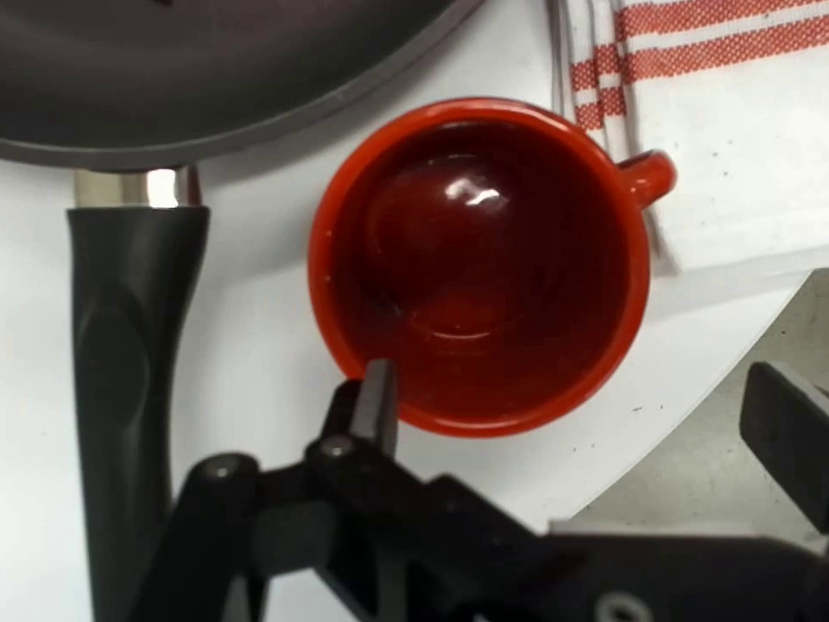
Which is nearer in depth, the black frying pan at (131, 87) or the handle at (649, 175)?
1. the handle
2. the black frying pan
1
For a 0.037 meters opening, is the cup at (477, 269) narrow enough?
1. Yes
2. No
2
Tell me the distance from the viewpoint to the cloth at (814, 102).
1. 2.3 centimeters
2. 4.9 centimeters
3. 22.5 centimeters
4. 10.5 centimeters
3
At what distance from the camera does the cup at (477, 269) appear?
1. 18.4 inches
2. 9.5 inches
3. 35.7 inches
2
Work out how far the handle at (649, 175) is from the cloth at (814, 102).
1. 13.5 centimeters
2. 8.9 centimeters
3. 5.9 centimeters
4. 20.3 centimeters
2
